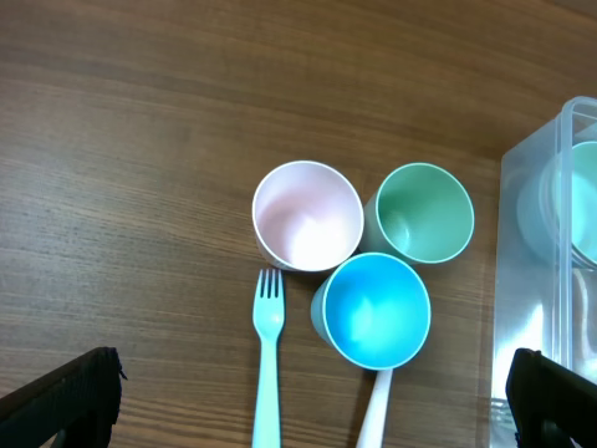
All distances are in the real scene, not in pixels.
The distance separating the spot at column 296, row 294 and the spot at column 142, row 381 is roughly 134 mm.
The range from the camera to the spot at column 473, row 314 is 367 mm.
The actual distance between the spot at column 505, row 157 and the spot at column 222, row 427 is close to 365 mm.
Relative to the camera, the spot at column 480, row 183 sits at a depth of 401 mm.
From the lens, the spot at column 142, row 381 is about 305 mm away.
In this photo, of the spot at column 505, row 157 and the spot at column 222, row 427, the more distant one is the spot at column 505, row 157.
From the lens, the spot at column 296, row 294 is about 342 mm away.
Along the camera's viewing axis, the spot at column 351, row 346 is 305 mm out.
